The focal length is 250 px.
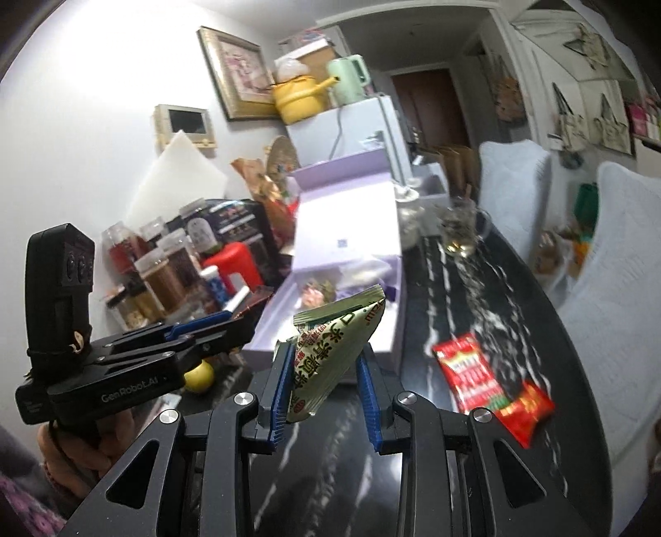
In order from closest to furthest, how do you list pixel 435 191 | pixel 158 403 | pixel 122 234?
pixel 158 403, pixel 122 234, pixel 435 191

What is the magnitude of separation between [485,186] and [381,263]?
68.8 cm

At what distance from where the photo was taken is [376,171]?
520 millimetres

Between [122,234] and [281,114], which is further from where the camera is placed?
[281,114]

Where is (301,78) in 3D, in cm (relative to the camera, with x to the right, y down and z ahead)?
(-10.5, -90.3, 86.3)

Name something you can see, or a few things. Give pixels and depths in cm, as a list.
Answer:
- green snack packet (330, 347): 10.2 cm

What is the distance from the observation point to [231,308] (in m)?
0.400

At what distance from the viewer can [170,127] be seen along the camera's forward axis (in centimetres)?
51.7

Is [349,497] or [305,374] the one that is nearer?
[305,374]

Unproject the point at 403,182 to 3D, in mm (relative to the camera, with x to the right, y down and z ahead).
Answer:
(352, -448, 1052)

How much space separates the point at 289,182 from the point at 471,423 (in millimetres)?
760

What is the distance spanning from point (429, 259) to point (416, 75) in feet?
12.492

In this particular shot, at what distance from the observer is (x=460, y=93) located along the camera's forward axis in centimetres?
250.5

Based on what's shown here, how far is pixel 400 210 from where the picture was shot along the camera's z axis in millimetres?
509

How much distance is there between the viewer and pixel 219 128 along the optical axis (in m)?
0.738

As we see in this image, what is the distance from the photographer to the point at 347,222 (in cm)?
50.3

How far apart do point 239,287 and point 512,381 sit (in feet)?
1.500

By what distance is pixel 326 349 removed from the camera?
102mm
